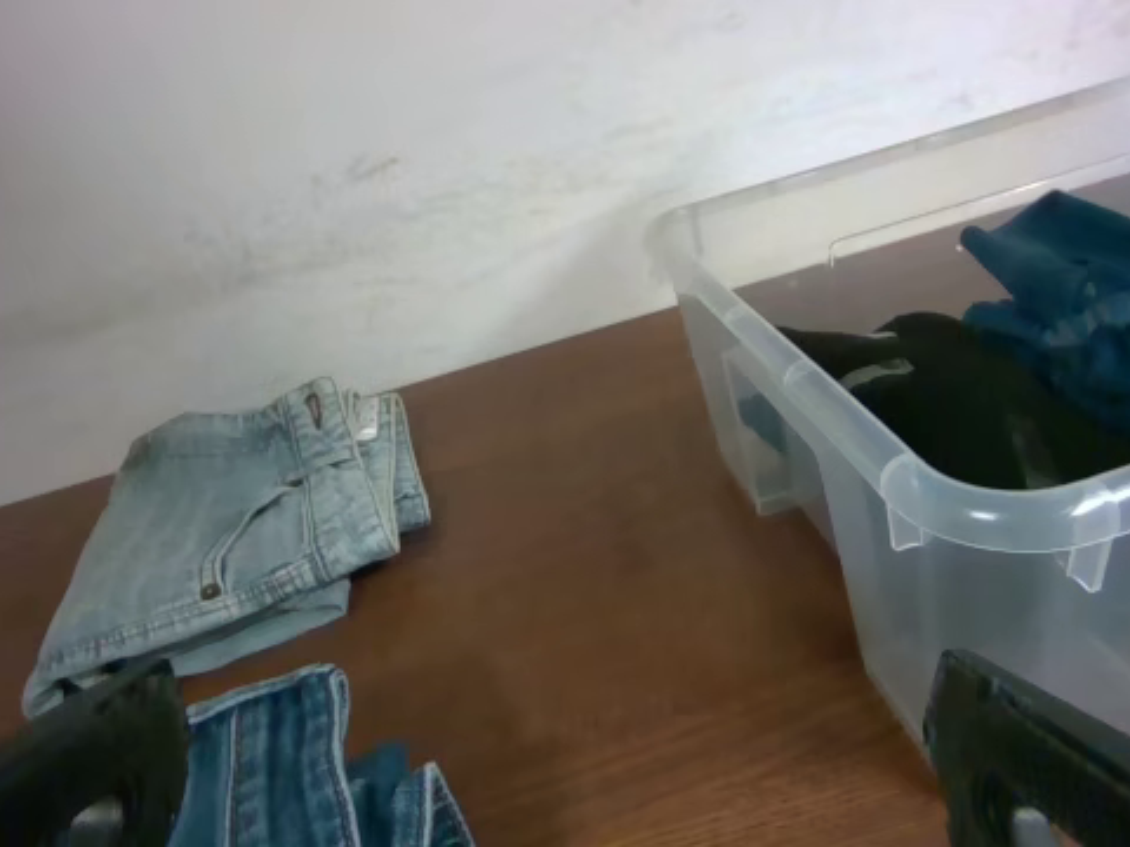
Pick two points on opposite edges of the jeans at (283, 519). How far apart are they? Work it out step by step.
True size ~ 19.6 cm
Opposite edges: (74, 575), (419, 483)
Apparent size = sqrt((419 - 74)**2 + (575 - 483)**2) = 357 px
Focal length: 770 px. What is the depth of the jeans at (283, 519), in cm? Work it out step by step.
Distance = focal length * true size / apparent size = 770 * 19.6 / 357 = 42.3 cm
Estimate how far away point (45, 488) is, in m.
0.638
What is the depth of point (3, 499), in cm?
63.8
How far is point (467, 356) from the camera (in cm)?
63.3
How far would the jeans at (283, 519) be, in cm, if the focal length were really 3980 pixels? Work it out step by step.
Distance = focal length * true size / apparent size = 3980 * 19.6 / 357 = 218.5 cm
